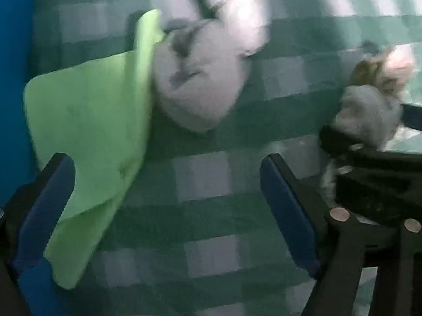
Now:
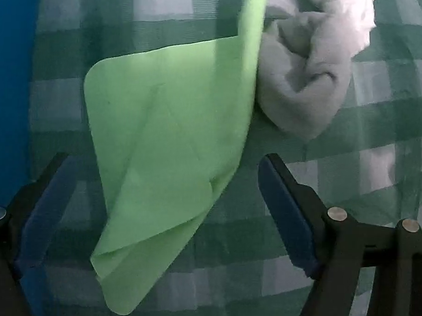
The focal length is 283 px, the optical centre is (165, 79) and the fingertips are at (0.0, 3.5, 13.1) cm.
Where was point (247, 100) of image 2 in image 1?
[141, 101]
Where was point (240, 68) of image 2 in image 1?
[134, 75]
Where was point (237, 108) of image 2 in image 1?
[134, 108]
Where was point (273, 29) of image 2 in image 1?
[169, 39]
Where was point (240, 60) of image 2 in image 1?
[134, 69]
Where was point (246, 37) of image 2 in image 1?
[138, 49]
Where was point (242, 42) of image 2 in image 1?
[135, 53]
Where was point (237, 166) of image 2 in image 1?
[142, 157]
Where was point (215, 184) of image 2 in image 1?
[124, 173]
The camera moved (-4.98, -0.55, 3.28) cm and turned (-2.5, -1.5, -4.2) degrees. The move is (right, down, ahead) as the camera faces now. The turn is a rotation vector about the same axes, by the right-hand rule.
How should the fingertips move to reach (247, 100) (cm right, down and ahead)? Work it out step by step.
Same point in image 1: (141, 101)
Lens distortion: small
Corrected for the turn = (141, 101) rotated by (2.5, 1.5, 4.2) degrees = (147, 87)
Disparity in x = 147 - 247 = -100 px
Pixels from centre = 147 - 165 = -18 px
Depth = (focal length · move right - pixels from centre · move ahead) / disparity = (283 · (-4.98) - (-18) · 3.28) / (-100) = (-1409.34 - (-59.04)) / (-100) = -1350.3 / (-100) = 13.5 cm
Right of the camera = (x - centre x) · depth / focal length = (247 - 165) · 13.5 / 283 = 3.9 cm
Down from the camera = (y - centre y) · depth / focal length = (100 - 79) · 13.5 / 283 = 1.0 cm
Offset = (right, down, depth) - fingertips = (3.9, 1.0, 13.5) - (0.0, 3.5, 13.1) = (3.9, -2.5, 0.4) cm
Between the fingers? no
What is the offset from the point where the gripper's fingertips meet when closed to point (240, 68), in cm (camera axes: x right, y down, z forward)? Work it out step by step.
Same point in image 1: (134, 75)
Lens distortion: small
Corrected for the turn = (134, 75) rotated by (2.5, 1.5, 4.2) degrees = (142, 61)
Disparity in x = 142 - 240 = -98 px
Pixels from centre = 142 - 165 = -23 px
Depth = (focal length · move right - pixels from centre · move ahead) / disparity = (283 · (-4.98) - (-23) · 3.28) / (-98) = (-1409.34 - (-75.44)) / (-98) = -1333.9 / (-98) = 13.6 cm
Right of the camera = (x - centre x) · depth / focal length = (240 - 165) · 13.6 / 283 = 3.6 cm
Down from the camera = (y - centre y) · depth / focal length = (68 - 79) · 13.6 / 283 = -0.5 cm
Offset = (right, down, depth) - fingertips = (3.6, -0.5, 13.6) - (0.0, 3.5, 13.1) = (3.6, -4.0, 0.5) cm
Between the fingers? no
